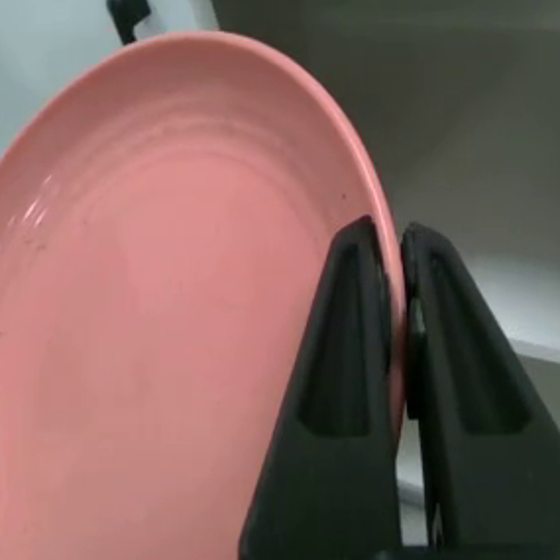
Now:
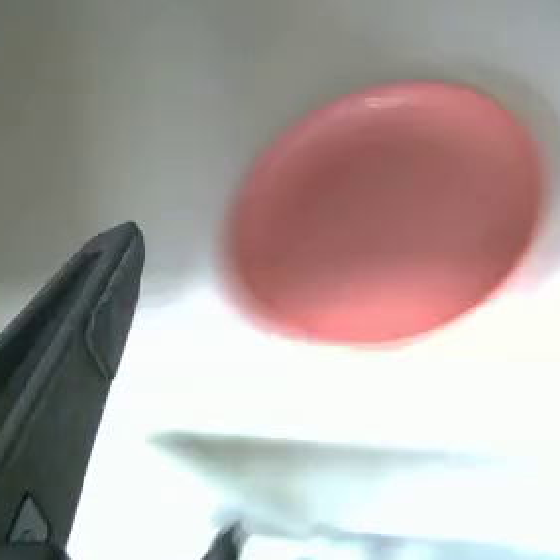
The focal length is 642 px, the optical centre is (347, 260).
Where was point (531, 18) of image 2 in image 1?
out of view
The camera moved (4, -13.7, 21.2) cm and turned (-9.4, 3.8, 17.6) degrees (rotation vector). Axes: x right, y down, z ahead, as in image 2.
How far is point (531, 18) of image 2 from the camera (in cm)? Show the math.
In image 1: out of view, so can't triangulate
Estimated depth ≈ 36.0 cm
